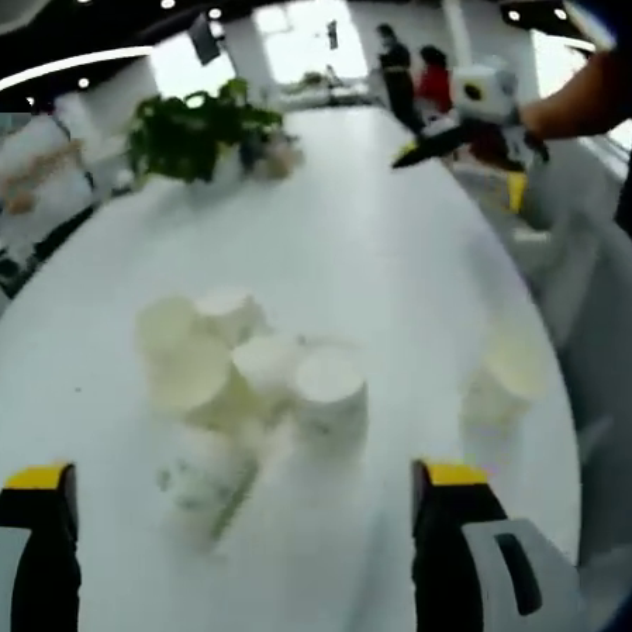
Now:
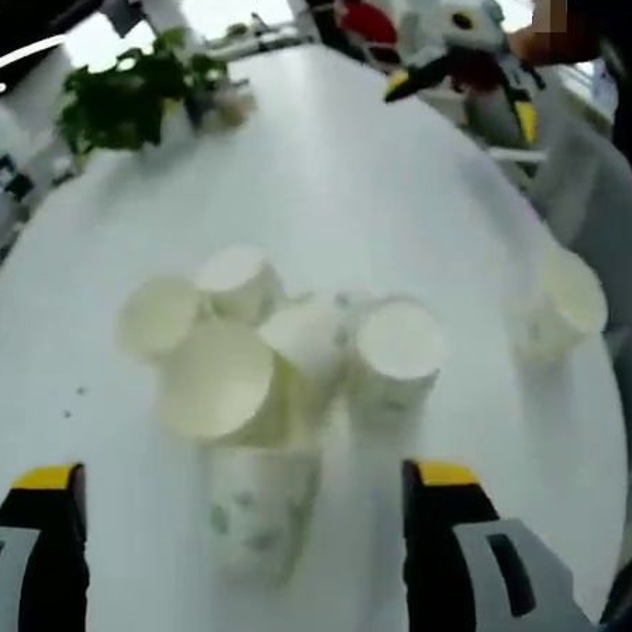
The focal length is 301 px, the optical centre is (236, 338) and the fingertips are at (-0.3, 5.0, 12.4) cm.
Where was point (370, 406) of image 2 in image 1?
[305, 426]
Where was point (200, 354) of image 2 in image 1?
[184, 358]
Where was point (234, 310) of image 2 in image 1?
[218, 331]
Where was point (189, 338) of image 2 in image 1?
[181, 345]
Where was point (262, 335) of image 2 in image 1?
[232, 355]
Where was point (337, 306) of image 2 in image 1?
[297, 343]
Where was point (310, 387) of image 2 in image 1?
[258, 403]
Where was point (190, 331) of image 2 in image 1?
[184, 340]
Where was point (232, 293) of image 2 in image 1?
[219, 318]
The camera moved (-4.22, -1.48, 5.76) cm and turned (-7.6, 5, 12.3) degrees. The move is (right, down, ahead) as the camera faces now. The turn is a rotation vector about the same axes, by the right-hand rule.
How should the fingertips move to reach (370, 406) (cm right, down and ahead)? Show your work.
In image 1: (305, 426)
Lens distortion: too large to triangulate
Depth by eye ~ 18.7 cm
Right of the camera ~ 9.2 cm
Down from the camera ~ 4.6 cm
Offset = (right, down, depth) - fingertips = (9.2, 4.6, 18.7) - (-0.3, 5.0, 12.4) = (9.5, -0.4, 6.3) cm
Would closing now pinch that exact spot? no
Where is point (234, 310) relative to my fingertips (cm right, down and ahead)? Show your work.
In image 1: (218, 331)
Lens distortion: small
Corrected for the turn = (218, 331) rotated by (7.6, -5, -12.3) degrees = (186, 298)
Shift in x = 186 - 234 = -48 px
Pixels from centre = 186 - 236 = -50 px
Depth = (focal length * move right - pixels from centre * move ahead) / shift = (301 * (-4.22) - (-50) * 5.76) / (-48) = (-1270.22 - (-288)) / (-48) = -982.22 / (-48) = 20.5 cm
Right of the camera = (x - centre x) * depth / focal length = (234 - 236) * 20.5 / 301 = -0.1 cm
Down from the camera = (y - centre y) * depth / focal length = (310 - 338) * 20.5 / 301 = -1.9 cm
Offset = (right, down, depth) - fingertips = (-0.1, -1.9, 20.5) - (-0.3, 5.0, 12.4) = (0.2, -6.9, 8.1) cm
Would closing now pinch that exact spot? no
